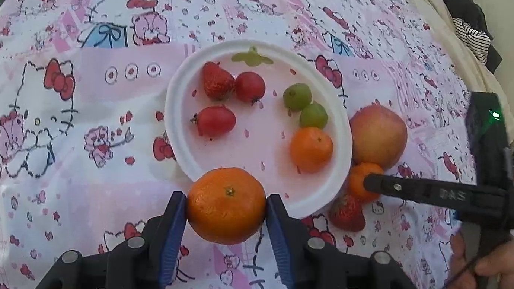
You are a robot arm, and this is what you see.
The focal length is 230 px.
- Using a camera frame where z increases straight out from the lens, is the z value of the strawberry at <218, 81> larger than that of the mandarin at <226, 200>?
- Yes.
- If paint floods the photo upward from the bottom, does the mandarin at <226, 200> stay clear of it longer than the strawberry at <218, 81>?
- No.
